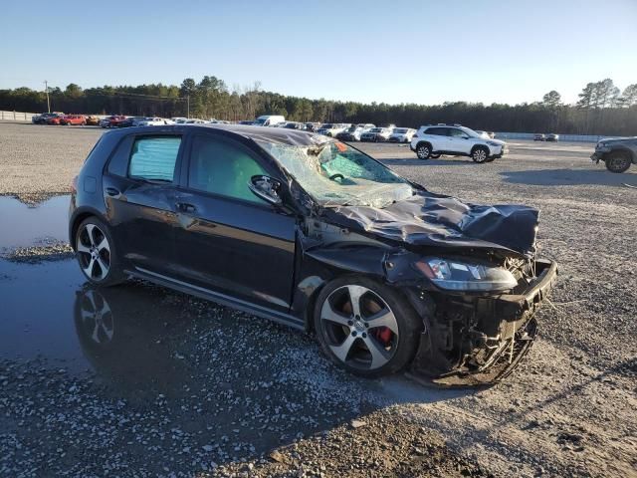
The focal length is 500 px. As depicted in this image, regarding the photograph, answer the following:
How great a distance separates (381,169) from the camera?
5.14m

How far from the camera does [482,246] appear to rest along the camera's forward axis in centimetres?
317

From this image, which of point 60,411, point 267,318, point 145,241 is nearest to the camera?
point 60,411

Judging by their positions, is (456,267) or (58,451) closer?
(58,451)

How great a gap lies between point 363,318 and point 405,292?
1.21ft

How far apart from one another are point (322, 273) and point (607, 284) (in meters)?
3.72

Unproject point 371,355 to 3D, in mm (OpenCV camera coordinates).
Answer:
(364, 793, 3387)

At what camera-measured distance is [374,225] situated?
3434mm

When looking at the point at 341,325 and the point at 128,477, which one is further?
the point at 341,325

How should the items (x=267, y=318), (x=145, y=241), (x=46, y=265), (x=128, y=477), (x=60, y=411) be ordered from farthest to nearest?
(x=46, y=265) > (x=145, y=241) > (x=267, y=318) > (x=60, y=411) > (x=128, y=477)

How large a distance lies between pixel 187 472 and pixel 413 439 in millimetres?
1233

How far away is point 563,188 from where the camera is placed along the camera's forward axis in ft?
46.5

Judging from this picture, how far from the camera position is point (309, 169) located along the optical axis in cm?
421

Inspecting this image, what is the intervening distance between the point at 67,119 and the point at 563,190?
6273 cm

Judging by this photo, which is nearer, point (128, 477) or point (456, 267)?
point (128, 477)

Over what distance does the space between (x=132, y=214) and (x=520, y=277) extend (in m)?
3.33

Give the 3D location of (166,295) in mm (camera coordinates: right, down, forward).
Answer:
(-1507, 558, 4914)

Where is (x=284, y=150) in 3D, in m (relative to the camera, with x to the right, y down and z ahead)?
(-0.29, -0.74, 4.17)

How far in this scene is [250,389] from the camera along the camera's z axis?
3.24 metres

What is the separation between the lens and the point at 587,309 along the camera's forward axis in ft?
15.5

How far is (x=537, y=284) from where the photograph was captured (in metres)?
3.45

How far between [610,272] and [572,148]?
157 ft

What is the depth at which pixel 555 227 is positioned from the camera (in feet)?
27.9
